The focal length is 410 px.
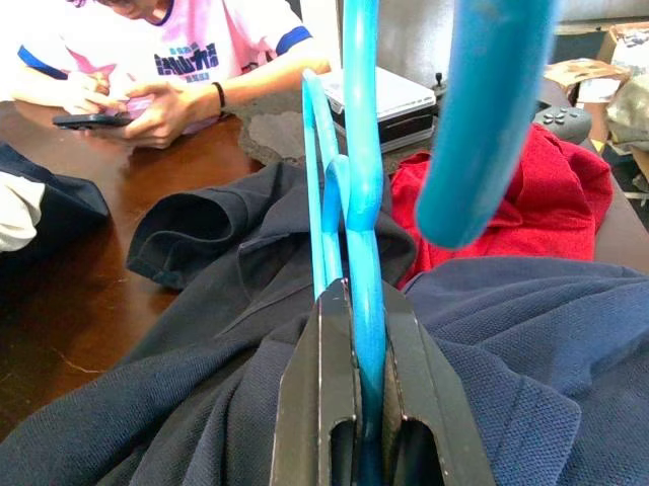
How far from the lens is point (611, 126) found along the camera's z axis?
123.9 cm

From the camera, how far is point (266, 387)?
159mm

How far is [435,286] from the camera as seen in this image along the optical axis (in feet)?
0.79

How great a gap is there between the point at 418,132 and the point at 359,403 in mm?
409

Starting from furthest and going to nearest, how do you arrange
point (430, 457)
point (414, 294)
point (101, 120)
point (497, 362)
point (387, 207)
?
point (101, 120) → point (387, 207) → point (414, 294) → point (497, 362) → point (430, 457)

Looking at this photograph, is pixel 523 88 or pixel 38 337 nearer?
pixel 523 88

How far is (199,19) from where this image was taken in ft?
2.36

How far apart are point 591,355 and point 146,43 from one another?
801 millimetres

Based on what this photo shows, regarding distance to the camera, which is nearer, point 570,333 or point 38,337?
point 570,333

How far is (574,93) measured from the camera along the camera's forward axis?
1341 millimetres

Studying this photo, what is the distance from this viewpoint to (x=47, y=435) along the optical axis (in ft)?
0.53

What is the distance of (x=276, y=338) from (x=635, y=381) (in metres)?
0.14

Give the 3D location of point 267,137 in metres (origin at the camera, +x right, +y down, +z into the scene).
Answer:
(-0.068, -0.122, 0.503)

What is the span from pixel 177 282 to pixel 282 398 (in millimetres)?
271

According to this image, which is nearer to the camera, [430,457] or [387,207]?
[430,457]

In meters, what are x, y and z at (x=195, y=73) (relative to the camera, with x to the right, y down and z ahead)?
(-0.238, -0.305, 0.766)

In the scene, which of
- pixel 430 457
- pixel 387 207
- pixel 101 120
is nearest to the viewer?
pixel 430 457

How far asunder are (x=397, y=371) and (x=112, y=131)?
56.9cm

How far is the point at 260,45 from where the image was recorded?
0.73 metres

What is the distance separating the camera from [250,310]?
0.24 meters

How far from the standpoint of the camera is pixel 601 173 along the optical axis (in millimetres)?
327

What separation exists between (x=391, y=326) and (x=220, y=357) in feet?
0.45

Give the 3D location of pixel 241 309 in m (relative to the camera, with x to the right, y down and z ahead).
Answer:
(-0.052, 0.047, 0.264)
